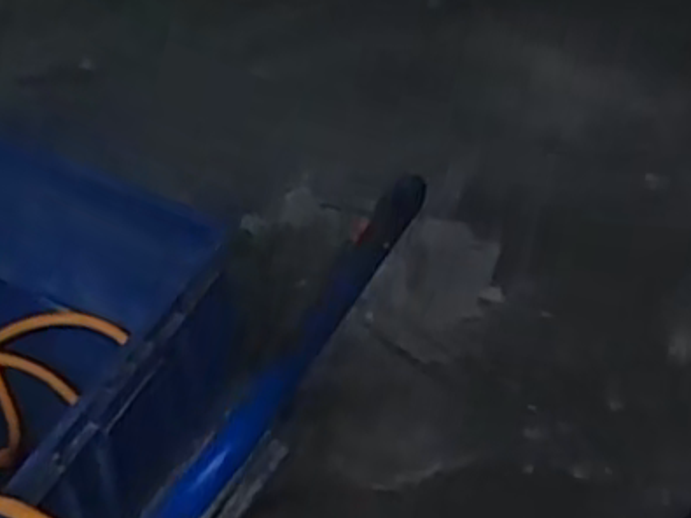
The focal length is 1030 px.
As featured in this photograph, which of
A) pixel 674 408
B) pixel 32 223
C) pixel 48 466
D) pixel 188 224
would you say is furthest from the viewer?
pixel 674 408

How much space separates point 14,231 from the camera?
1.706 meters

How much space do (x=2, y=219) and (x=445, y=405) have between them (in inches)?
32.82

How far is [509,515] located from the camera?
5.513ft

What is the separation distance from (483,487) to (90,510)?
2.487 ft

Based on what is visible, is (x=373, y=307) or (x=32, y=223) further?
(x=373, y=307)

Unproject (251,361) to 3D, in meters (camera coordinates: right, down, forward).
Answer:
(-0.155, 0.169, 1.692)

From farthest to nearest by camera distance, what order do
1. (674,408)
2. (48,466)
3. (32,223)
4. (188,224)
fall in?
(674,408)
(32,223)
(188,224)
(48,466)

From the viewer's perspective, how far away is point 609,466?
5.950ft

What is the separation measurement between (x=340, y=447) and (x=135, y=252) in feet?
1.648

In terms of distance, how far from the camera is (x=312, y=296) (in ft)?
6.055

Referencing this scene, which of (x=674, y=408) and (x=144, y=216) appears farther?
(x=674, y=408)

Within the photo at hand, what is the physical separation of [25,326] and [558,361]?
0.946 metres

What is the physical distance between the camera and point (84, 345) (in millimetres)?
1675

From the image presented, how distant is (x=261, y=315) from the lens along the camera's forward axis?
1.710 m

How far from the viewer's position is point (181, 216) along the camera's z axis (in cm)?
145.0

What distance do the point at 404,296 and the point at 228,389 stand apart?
47.9cm

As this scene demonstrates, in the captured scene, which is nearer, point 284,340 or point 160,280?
point 160,280

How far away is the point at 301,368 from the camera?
1.757m

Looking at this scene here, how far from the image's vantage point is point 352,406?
182.5 cm

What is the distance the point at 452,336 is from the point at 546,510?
0.393 m

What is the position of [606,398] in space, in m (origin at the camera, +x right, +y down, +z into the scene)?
(0.453, 0.245, 1.867)

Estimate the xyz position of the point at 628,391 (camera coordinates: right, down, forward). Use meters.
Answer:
(0.499, 0.236, 1.896)
